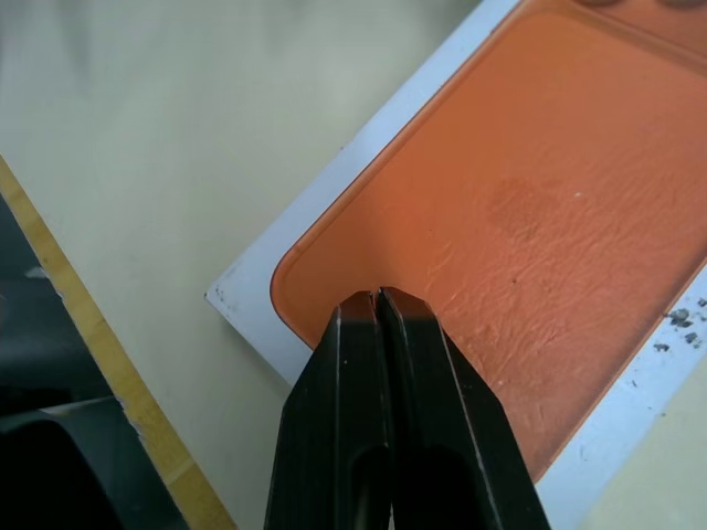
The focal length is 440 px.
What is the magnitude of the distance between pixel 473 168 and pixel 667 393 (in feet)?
0.222

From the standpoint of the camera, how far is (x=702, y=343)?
0.301 feet

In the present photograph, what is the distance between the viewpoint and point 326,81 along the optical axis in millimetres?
163

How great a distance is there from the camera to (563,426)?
3.53 inches

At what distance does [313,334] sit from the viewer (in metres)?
0.105

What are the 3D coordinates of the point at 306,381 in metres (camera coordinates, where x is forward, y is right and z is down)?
(0.069, -0.006, 0.019)

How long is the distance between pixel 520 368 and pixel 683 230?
5.1cm

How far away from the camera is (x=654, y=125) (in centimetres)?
11.2

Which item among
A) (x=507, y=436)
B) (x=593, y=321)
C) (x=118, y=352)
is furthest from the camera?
(x=118, y=352)

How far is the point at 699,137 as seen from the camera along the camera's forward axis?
107mm

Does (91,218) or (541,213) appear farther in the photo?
(91,218)

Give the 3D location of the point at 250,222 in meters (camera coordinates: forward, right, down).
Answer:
(0.145, -0.032, -0.014)

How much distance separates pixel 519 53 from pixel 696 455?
0.376ft

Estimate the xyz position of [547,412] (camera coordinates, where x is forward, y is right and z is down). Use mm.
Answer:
(91, 42, 31)

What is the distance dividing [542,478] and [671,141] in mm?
88

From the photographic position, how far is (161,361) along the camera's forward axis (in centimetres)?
12.9

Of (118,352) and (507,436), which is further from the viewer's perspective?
(118,352)

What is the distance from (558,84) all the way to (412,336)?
0.306 ft

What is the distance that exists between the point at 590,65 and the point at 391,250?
3.17 inches

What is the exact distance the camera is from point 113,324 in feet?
0.459

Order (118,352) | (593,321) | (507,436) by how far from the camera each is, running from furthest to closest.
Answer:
(118,352), (593,321), (507,436)

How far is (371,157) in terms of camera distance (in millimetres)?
123

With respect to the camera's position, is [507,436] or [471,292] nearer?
[507,436]
